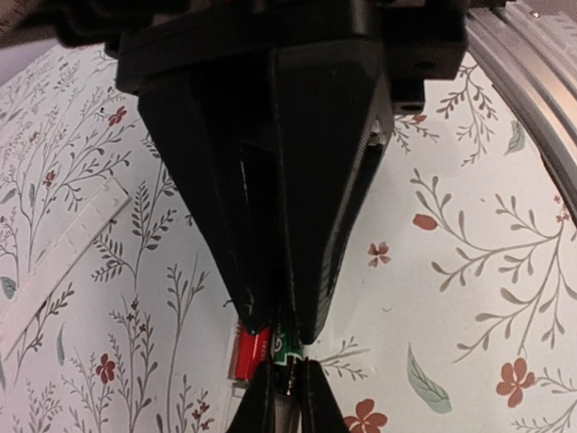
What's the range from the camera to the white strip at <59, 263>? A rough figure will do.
From the viewpoint of this photo, the white strip at <59, 263> is 16 centimeters away.
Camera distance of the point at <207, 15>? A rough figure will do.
As far as I can tell, the point at <207, 15> is 6 centimeters from the camera.
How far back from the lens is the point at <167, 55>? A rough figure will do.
The depth at the point at <167, 55> is 7 centimeters.
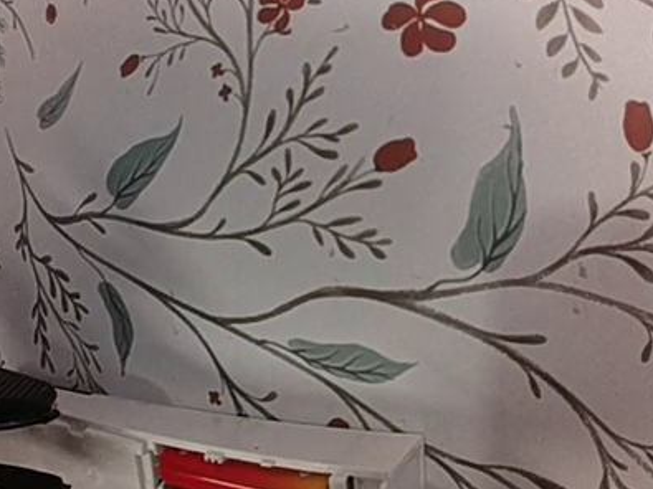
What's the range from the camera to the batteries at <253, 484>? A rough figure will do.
From the viewpoint of this photo, the batteries at <253, 484> are 11 centimeters away.
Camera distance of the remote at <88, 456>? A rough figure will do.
As far as I can tell, the remote at <88, 456> is 13 centimeters from the camera.
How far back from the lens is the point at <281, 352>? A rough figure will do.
The depth at the point at <281, 352> is 13 centimeters.
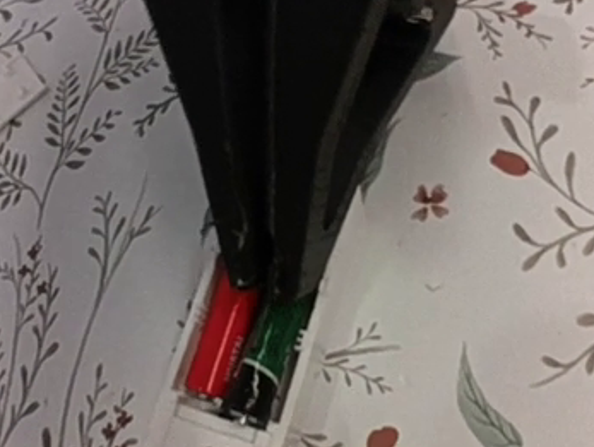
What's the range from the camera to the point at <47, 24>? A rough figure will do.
From the viewpoint of this photo, the point at <47, 24> is 21 centimeters away.
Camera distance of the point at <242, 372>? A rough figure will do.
As far as I can tell, the point at <242, 372> is 12 centimeters from the camera.
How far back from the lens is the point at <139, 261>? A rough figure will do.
The depth at the point at <139, 261> is 16 centimeters.
